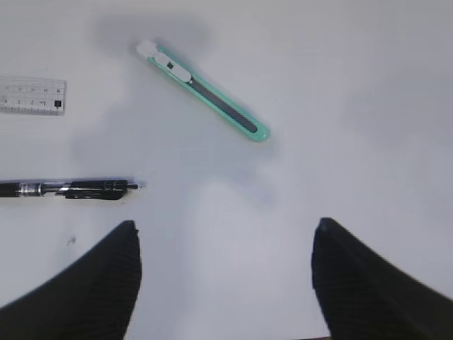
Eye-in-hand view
**Question:** Say whether the pen near [71, 189] is left of the gripper.
1) Yes 2) No
**Answer:** 1

**Question:** In the gripper frame, how far must I translate up or down so I'm aligned with the green knife near [203, 91] (m)?
**Answer:** 0.004 m up.

**Question:** how far left or right do the fingers have to go to be in line with the green knife near [203, 91]
Use m.
**Answer:** 0.014 m to the left.

**Question:** How far must the jaws travel forward to reach the level of the pen near [71, 189]?
1) 0.090 m 2) 0.056 m 3) 0.145 m 4) 0.235 m
**Answer:** 3

